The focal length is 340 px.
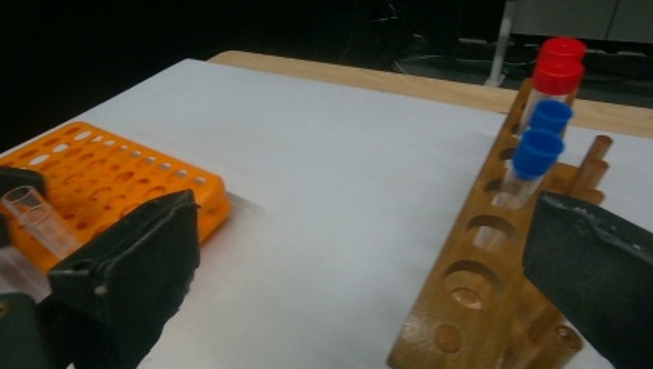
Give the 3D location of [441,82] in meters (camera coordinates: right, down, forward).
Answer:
(0.167, -0.148, 0.485)

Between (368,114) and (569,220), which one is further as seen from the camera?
(368,114)

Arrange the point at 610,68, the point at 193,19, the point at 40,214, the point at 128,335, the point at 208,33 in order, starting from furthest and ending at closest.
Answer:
1. the point at 610,68
2. the point at 208,33
3. the point at 193,19
4. the point at 40,214
5. the point at 128,335

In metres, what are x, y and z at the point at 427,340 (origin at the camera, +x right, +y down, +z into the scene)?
(0.038, 0.058, 0.123)

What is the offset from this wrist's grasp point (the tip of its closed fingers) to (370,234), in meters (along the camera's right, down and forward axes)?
(0.027, 0.034, 0.158)

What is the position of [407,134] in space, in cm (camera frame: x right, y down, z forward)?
(8.9, -5.4, 36.5)

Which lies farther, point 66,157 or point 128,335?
point 66,157

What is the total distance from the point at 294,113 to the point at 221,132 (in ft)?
0.31

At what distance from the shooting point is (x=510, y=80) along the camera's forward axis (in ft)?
5.38

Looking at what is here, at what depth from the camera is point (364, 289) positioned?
235 mm

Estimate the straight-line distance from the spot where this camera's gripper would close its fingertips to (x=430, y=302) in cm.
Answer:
5.7

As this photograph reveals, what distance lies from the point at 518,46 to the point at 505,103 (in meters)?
1.83

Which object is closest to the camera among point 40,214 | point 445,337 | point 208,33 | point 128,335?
point 128,335

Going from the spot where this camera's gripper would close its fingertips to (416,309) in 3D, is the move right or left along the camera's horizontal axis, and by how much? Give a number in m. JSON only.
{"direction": "right", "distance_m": 0.027}

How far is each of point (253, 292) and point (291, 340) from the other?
0.156ft

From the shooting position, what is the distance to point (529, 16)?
1.42 m

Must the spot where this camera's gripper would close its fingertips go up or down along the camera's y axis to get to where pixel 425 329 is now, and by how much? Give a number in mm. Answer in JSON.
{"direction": "down", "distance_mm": 49}

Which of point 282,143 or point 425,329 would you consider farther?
point 282,143

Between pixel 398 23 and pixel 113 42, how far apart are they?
1.43m

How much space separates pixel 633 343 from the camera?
61 millimetres

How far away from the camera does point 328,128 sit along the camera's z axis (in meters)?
0.39

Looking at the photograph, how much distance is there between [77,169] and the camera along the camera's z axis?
0.998 ft

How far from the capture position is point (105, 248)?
0.06 m

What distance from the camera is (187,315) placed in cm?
23.6

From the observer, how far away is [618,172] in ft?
0.94

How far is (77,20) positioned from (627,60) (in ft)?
7.61

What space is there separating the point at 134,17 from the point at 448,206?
1195mm
